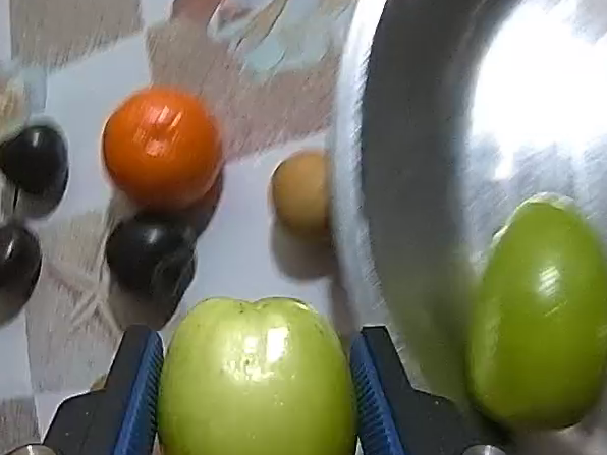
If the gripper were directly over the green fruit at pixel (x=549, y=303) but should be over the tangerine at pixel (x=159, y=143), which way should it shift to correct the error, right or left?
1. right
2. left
2. left
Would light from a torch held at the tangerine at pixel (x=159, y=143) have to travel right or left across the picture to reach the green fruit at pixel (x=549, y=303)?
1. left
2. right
2. right
